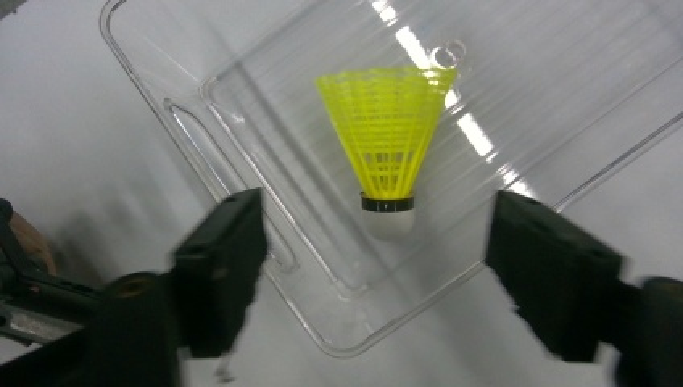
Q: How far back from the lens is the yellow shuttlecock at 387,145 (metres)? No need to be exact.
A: 0.17 m
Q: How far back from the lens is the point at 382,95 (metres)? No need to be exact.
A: 0.17 m
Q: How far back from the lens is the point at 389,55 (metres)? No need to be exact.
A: 0.20 m
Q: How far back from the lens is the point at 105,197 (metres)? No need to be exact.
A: 0.21 m
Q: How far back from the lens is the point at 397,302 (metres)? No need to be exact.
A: 0.19 m
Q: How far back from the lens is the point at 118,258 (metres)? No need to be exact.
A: 0.21 m
